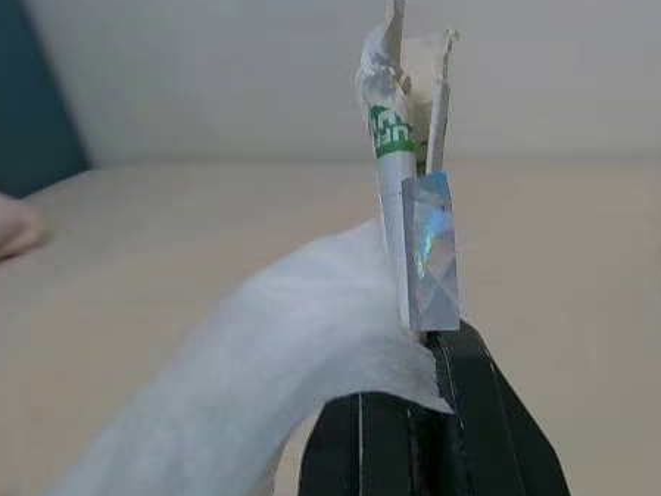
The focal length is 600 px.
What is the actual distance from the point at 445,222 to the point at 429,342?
0.020 metres

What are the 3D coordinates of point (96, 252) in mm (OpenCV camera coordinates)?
(-349, 6, 911)

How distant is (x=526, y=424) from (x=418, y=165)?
0.053m

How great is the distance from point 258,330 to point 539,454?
5.6cm

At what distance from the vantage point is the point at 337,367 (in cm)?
8.7

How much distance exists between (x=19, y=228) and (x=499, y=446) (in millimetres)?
1030

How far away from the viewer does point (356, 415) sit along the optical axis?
75mm

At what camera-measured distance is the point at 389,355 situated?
8.4 cm

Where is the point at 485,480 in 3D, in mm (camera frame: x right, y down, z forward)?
(17, 26, 66)

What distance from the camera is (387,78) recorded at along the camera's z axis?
0.370 feet

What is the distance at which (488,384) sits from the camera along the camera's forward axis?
0.254ft

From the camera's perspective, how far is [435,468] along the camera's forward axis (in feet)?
0.247

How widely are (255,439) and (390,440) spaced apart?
0.030 metres

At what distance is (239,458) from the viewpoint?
0.307ft

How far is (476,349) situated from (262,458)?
0.036 metres

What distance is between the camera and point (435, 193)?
0.321 ft

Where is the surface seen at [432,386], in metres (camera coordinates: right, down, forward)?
(0.013, 0.018, 0.078)

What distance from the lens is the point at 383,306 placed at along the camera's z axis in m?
0.099
